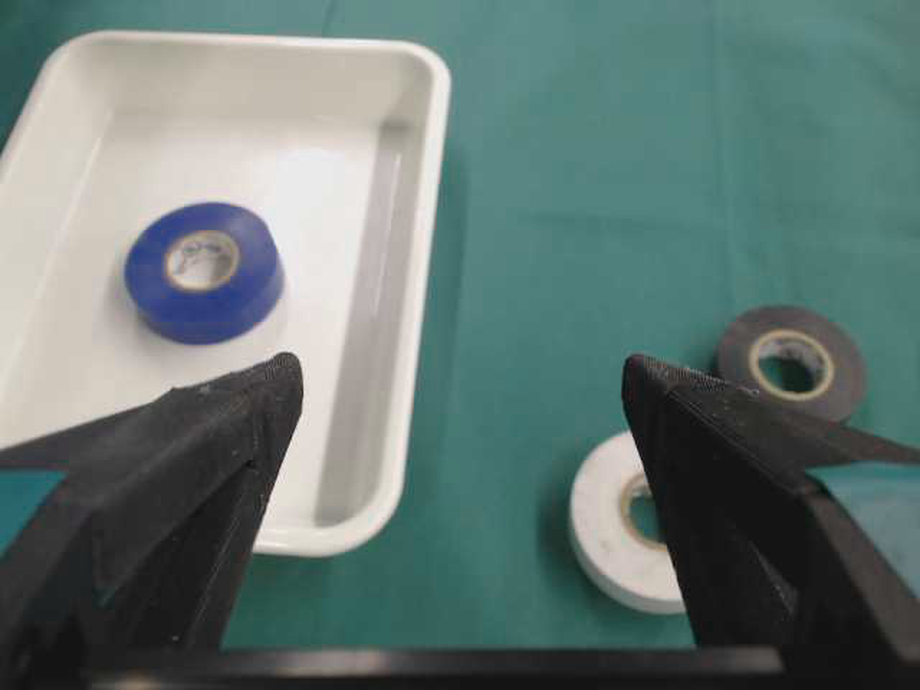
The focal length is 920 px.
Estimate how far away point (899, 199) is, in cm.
49.9
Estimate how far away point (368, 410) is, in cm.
43.2
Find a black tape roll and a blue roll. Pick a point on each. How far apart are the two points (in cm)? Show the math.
Black tape roll: pixel (797, 334), depth ≈ 43.2 cm
Blue roll: pixel (203, 269), depth ≈ 46.8 cm
Difference across the image ≈ 29.2 cm
Depth difference = 46.8 − 43.2 = 3.6 cm
Distance = √(difference across the image² + depth difference²) = √(29.2² + 3.6²) = 29.4 cm
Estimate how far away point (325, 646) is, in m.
0.377
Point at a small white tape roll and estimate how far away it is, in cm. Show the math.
Location: (630, 567)
Edges: (591, 453), (639, 608)
Apparent size = √((639 − 591)² + (608 − 453)²) = 162 px
Actual size ≈ 6.8 cm
Distance from the camera = focal length × actual size / apparent size = 920 × 6.8 / 162 = 38.6 cm
